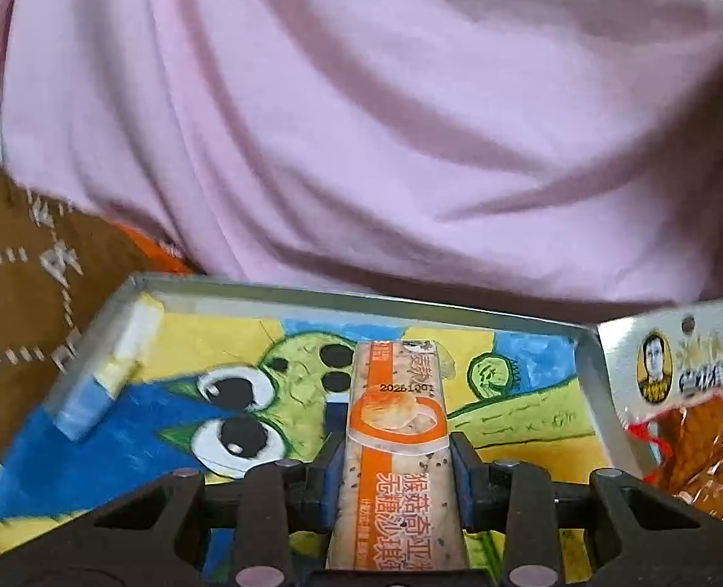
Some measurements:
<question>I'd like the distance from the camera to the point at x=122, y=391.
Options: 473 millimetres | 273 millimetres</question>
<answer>273 millimetres</answer>
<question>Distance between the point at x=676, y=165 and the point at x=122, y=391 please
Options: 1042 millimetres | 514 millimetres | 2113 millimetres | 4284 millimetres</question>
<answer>514 millimetres</answer>
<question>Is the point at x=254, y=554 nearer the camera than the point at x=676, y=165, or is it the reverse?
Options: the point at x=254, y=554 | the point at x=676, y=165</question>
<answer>the point at x=254, y=554</answer>
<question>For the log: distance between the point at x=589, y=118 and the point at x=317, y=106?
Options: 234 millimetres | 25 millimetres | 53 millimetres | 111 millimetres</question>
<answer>234 millimetres</answer>
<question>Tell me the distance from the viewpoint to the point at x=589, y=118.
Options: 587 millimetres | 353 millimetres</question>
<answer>353 millimetres</answer>
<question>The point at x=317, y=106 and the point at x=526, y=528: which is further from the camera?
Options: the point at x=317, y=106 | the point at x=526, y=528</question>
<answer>the point at x=317, y=106</answer>
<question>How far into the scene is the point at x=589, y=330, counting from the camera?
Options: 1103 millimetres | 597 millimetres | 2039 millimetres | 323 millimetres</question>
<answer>323 millimetres</answer>
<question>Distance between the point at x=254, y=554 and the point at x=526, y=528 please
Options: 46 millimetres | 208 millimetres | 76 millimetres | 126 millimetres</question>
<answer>46 millimetres</answer>
